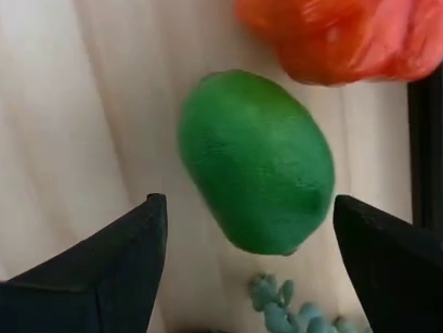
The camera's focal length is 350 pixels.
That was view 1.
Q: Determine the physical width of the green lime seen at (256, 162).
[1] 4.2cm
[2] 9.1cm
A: 1
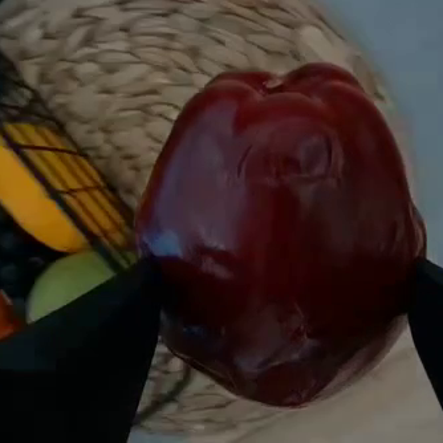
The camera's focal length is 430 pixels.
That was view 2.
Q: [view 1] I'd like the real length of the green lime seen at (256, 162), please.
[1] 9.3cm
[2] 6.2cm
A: 2
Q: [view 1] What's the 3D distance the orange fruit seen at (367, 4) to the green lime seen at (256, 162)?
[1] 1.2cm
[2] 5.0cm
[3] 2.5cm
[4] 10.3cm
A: 2
